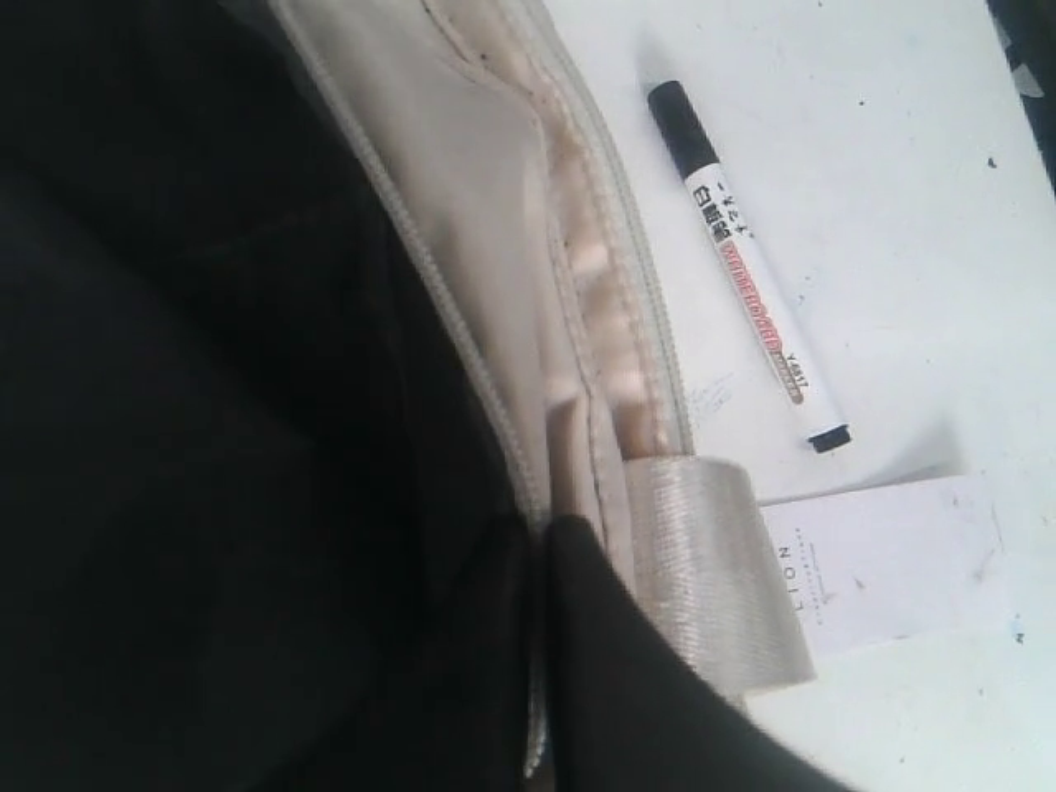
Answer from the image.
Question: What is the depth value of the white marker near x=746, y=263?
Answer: I'd say 0.267 metres.

